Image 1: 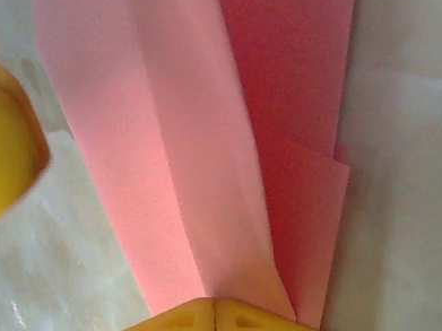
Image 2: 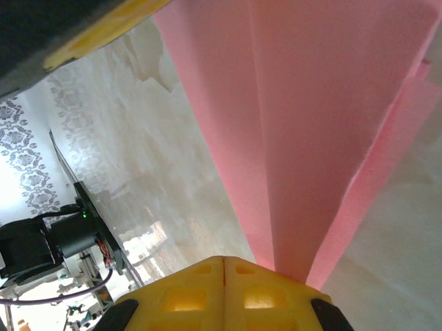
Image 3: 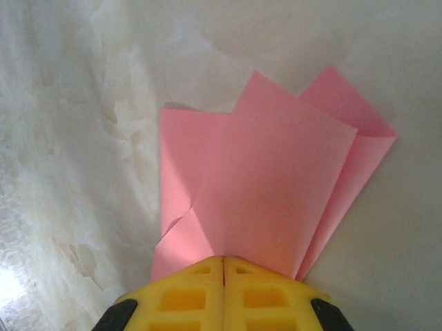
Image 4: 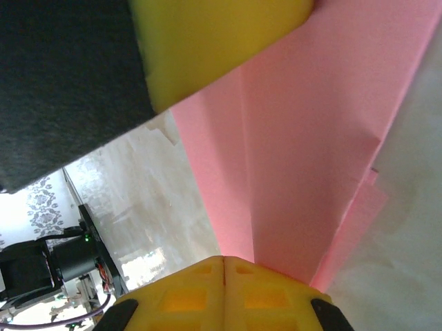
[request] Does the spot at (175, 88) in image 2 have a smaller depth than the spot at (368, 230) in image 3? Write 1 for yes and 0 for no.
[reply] 0
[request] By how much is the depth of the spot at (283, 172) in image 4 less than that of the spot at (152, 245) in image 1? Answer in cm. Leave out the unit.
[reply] 3.3
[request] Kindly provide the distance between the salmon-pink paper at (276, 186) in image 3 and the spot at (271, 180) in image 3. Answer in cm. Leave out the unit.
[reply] 0.2
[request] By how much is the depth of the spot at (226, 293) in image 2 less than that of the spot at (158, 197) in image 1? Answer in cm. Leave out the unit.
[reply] 3.4
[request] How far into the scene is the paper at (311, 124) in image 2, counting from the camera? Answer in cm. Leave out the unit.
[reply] 6.5
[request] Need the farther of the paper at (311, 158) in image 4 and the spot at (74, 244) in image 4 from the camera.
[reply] spot at (74, 244) in image 4
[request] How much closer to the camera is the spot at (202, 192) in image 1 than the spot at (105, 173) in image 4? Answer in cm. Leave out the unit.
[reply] 18.5
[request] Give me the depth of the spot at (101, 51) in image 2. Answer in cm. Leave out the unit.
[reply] 16.5
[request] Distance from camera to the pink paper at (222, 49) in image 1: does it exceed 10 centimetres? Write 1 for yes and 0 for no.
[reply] 0
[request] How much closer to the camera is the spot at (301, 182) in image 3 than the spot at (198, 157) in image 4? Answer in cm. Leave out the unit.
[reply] 4.0
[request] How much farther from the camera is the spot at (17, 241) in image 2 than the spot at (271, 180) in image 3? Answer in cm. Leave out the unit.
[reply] 29.7
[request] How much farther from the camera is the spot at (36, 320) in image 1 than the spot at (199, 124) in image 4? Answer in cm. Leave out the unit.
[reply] 7.7
